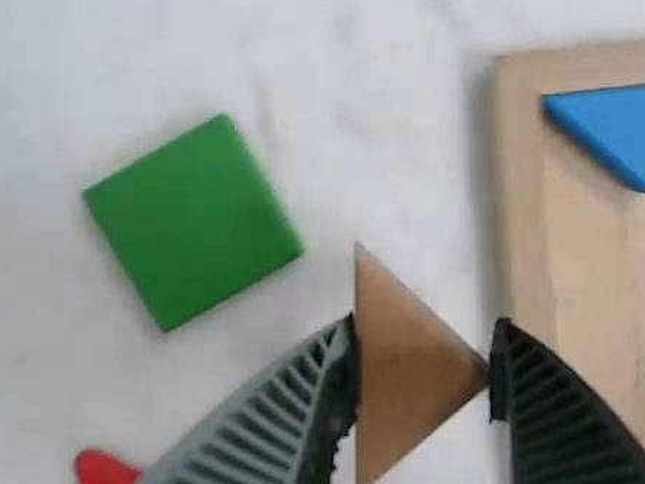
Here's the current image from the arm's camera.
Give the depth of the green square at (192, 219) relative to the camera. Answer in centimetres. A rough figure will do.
14 centimetres

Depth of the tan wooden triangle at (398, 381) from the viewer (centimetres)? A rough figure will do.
11 centimetres

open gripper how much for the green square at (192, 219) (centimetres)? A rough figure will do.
4 centimetres

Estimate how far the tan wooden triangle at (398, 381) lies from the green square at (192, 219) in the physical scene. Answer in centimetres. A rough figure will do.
6 centimetres

